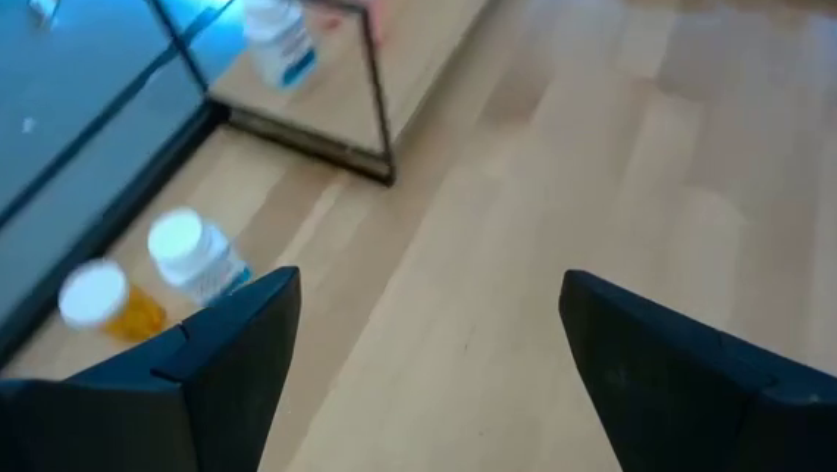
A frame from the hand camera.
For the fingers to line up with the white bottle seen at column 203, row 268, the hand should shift 6in left.
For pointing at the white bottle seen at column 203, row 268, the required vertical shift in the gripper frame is down.
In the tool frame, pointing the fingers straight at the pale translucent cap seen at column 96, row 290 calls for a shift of 8in left and 4in down.
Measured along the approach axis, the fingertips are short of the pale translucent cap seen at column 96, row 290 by 7in.
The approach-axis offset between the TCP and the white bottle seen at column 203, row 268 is 8in.
